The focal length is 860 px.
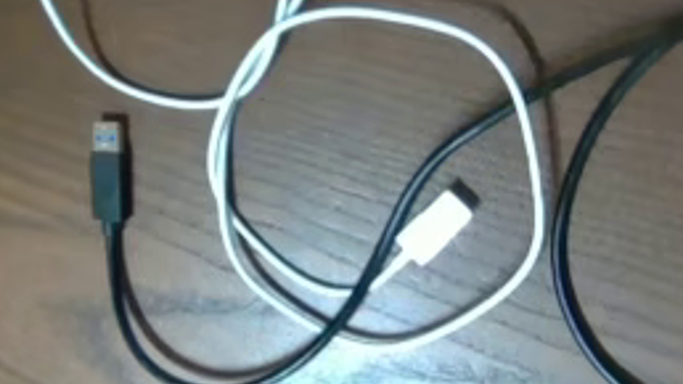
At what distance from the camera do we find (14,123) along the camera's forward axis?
345mm

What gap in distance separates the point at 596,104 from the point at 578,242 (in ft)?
0.147

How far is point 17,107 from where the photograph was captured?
13.54 inches

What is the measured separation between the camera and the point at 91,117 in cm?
33.6

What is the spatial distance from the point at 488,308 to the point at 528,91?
73 mm

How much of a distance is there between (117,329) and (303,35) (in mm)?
141

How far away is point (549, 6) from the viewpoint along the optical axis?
287 millimetres

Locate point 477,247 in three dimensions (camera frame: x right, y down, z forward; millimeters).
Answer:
(46, 20, 303)

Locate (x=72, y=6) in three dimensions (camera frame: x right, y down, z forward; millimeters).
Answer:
(-105, -72, 331)

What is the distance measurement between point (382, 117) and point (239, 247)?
2.88 inches

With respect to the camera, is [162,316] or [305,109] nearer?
[305,109]

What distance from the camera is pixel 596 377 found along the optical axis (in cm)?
29.8

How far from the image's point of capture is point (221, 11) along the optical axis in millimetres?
316

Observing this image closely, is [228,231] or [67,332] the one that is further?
[67,332]

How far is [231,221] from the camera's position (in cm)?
32.4

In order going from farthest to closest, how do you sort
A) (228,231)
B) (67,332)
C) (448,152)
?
(67,332), (228,231), (448,152)

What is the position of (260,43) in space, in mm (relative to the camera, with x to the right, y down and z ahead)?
(-29, -51, 300)

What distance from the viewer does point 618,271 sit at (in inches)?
11.48

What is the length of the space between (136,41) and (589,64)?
0.162 meters

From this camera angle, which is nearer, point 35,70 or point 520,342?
point 520,342

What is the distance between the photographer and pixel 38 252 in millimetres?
351

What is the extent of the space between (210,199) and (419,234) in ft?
0.267

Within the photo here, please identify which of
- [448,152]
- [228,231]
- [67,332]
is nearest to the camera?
[448,152]
